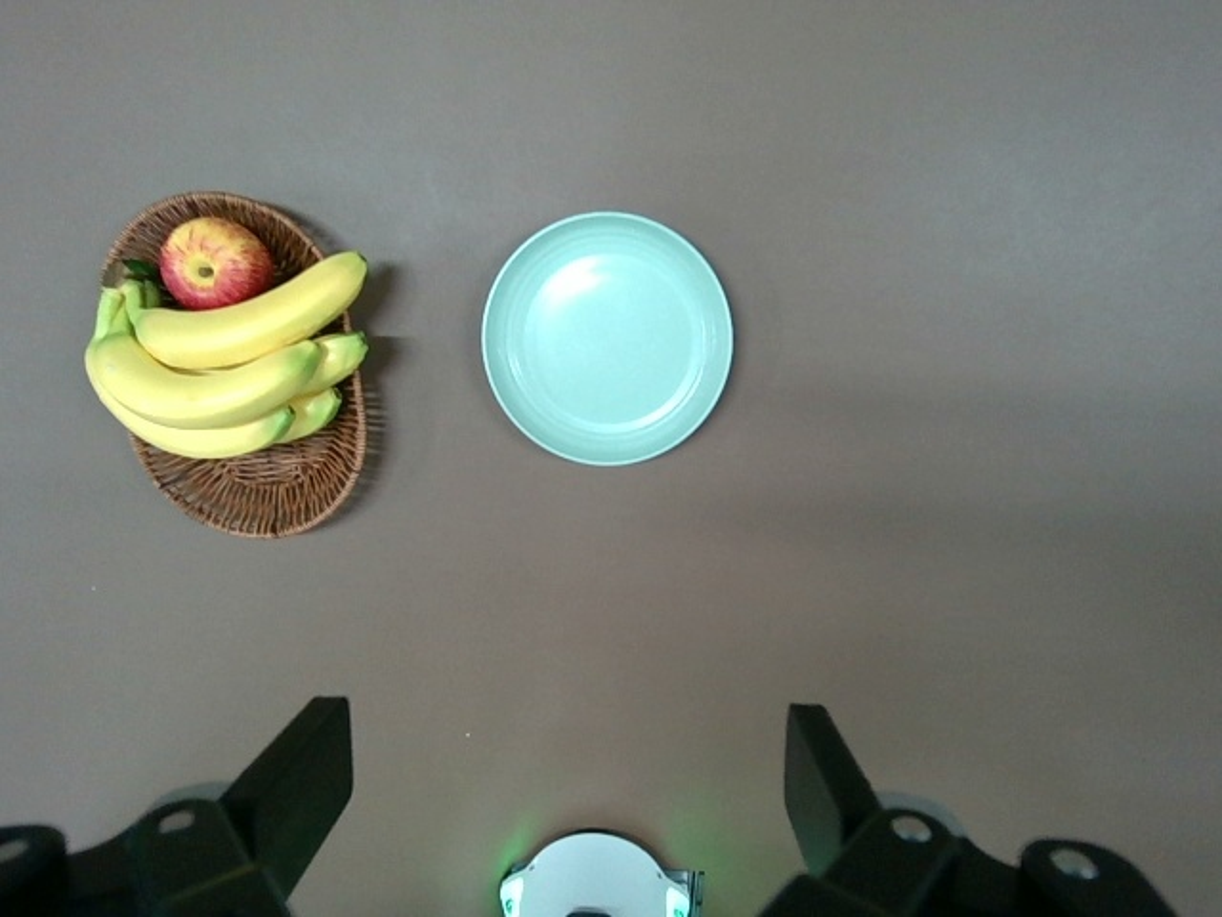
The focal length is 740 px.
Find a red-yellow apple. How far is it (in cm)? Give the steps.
Pixel: (214, 260)
Edges: (162, 279), (263, 245)
Apparent size = √((263 - 162)² + (279 - 245)²) = 107 px
Real size ≈ 7.4 cm
Distance from the camera = focal length · real size / apparent size = 740 · 7.4 / 107 = 51.2 cm
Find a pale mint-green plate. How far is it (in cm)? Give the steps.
Pixel: (606, 341)
Edges: (482, 339), (734, 339)
Apparent size = 734 - 482 = 252 px
Real size ≈ 20.0 cm
Distance from the camera = focal length · real size / apparent size = 740 · 20.0 / 252 = 58.7 cm
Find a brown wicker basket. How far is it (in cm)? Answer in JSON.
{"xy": [249, 478], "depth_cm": 64.1}
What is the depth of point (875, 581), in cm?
65.2
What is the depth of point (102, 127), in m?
0.581
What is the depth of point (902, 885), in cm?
9.2
